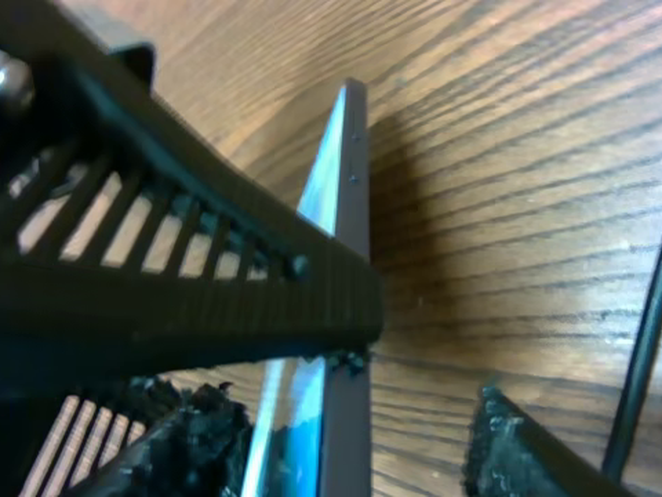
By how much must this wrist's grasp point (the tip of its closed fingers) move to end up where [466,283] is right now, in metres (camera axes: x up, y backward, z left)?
(0.023, -0.050, -0.039)

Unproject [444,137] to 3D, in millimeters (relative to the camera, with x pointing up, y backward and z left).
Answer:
(40, -159, -41)

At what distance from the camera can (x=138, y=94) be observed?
72 millimetres

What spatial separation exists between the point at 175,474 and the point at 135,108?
56 millimetres

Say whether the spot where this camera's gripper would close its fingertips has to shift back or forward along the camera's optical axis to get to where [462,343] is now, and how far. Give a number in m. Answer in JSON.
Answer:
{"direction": "forward", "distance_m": 0.047}

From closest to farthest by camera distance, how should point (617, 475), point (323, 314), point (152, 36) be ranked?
point (323, 314) → point (617, 475) → point (152, 36)

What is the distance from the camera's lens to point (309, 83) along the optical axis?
222 millimetres

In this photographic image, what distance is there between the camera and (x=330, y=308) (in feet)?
0.225

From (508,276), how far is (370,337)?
80 millimetres

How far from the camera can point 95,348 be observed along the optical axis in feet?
0.158

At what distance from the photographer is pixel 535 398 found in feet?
0.405

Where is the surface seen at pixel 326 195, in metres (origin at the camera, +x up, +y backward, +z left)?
(0.014, -0.119, 0.001)

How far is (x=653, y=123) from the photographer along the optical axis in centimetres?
11.2

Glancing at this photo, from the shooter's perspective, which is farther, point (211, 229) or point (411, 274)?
point (411, 274)

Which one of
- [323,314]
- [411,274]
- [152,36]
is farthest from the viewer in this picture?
[152,36]

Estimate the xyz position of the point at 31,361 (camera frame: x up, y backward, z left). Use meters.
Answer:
(-0.011, -0.047, 0.030)

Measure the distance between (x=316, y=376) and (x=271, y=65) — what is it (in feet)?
0.710

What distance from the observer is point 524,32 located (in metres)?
0.142

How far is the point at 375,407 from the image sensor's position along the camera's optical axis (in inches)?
6.46

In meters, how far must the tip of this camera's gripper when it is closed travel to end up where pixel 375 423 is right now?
0.078

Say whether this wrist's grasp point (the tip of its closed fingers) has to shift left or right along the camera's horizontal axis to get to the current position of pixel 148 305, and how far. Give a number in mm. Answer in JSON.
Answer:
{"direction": "left", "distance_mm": 26}

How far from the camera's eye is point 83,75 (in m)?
0.069

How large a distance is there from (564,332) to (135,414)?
0.403 feet

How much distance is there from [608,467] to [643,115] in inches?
3.61

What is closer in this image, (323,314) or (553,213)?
(323,314)

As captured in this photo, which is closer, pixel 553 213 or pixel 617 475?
pixel 617 475

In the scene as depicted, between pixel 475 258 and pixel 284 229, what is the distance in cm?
8.9
